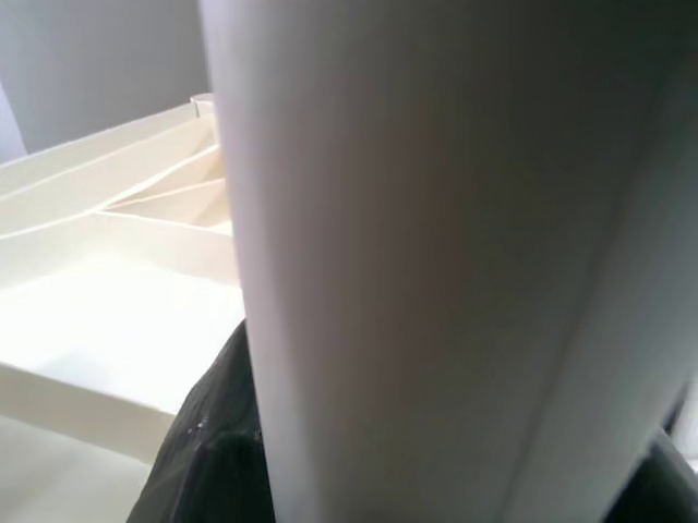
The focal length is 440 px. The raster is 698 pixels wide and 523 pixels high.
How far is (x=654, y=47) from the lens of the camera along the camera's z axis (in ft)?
0.12

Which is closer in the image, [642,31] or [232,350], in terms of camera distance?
[642,31]

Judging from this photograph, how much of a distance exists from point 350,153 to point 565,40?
22mm

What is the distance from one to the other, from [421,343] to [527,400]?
0.054 feet

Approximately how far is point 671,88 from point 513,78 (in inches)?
0.57

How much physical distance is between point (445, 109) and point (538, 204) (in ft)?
0.04

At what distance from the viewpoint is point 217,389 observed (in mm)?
64

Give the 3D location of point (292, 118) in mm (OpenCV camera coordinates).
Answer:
(-6, -14, 44)

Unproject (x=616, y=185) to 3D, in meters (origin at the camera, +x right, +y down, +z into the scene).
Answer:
(0.027, -0.007, 0.044)

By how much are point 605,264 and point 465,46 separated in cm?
2.7

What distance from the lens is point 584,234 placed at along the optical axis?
4.6 centimetres

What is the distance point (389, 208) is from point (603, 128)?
0.02 metres

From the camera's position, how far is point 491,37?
0.04 metres

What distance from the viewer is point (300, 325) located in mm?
56

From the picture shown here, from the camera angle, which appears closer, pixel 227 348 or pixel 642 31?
pixel 642 31

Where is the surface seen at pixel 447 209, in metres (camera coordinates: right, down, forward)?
(0.010, -0.005, 0.045)

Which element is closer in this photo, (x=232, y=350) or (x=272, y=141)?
(x=272, y=141)

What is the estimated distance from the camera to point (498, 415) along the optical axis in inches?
2.23

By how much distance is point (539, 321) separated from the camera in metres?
0.05

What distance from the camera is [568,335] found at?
51mm

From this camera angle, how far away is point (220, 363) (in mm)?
69
